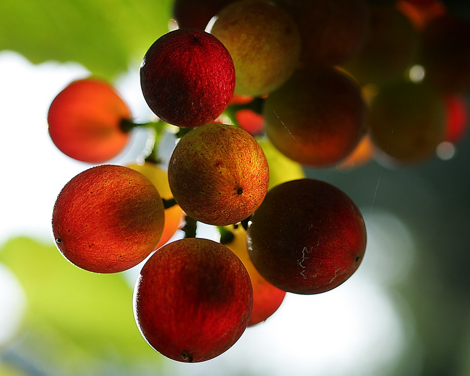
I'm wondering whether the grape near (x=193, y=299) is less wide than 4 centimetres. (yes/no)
Yes.
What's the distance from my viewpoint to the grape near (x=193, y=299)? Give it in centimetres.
10.1
